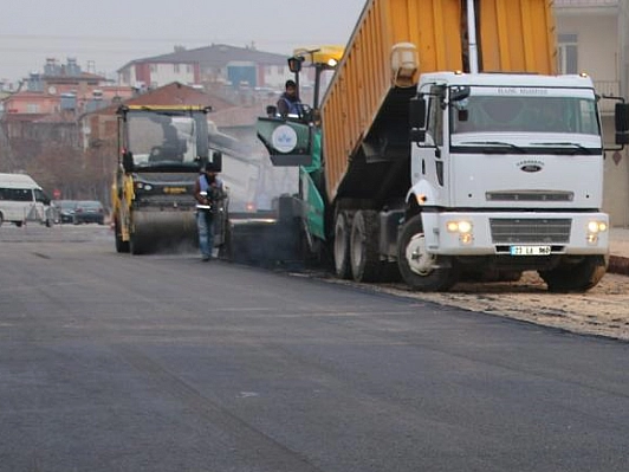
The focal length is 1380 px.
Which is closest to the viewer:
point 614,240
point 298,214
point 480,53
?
point 480,53

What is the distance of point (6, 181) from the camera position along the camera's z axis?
72646 mm

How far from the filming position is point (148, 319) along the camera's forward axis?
13.0 metres

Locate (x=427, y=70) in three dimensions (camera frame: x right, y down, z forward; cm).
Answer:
(141, -207, 1718)

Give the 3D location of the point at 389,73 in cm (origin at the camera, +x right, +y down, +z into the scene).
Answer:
(94, -203, 1730)

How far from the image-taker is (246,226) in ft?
81.2

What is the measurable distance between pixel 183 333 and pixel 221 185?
14705mm

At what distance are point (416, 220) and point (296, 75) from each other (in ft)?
21.5

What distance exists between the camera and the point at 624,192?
142 feet

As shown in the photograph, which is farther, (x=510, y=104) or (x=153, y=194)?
(x=153, y=194)

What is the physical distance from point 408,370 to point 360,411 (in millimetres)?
1754

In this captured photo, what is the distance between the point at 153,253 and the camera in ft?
97.5

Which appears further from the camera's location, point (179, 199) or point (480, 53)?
point (179, 199)

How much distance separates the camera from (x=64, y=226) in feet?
228

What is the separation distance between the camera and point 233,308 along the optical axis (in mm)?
14363

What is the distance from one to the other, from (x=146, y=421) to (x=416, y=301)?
8.53 metres

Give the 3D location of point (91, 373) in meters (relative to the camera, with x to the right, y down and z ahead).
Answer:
(-1.51, 0.93, 9.38)

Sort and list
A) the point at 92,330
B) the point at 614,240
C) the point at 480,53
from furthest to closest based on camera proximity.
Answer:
the point at 614,240 → the point at 480,53 → the point at 92,330

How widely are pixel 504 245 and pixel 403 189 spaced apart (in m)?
2.74

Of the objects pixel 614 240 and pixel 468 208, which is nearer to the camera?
pixel 468 208

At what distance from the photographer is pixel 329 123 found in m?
21.0

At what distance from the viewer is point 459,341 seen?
11.5 m

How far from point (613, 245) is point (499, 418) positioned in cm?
1745
